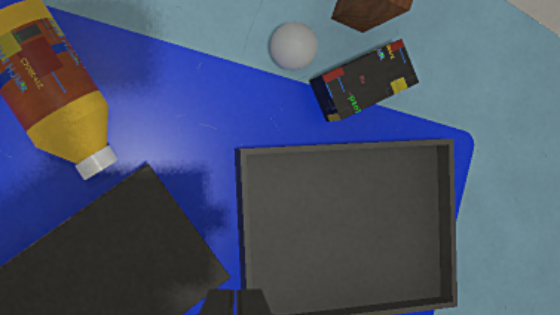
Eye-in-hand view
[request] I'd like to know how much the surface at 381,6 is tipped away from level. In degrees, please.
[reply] 89 deg.
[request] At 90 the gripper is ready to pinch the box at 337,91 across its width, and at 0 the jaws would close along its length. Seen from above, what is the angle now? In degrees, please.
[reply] 25 deg.
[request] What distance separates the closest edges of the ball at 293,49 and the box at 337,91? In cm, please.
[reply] 1.2 centimetres.
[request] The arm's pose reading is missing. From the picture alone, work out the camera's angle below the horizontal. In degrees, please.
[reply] 73 deg.
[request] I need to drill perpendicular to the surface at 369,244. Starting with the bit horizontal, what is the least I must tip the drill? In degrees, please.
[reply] 90 deg.
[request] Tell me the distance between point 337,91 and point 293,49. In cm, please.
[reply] 5.1 centimetres.
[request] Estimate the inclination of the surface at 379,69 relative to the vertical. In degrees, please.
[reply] 90 deg.
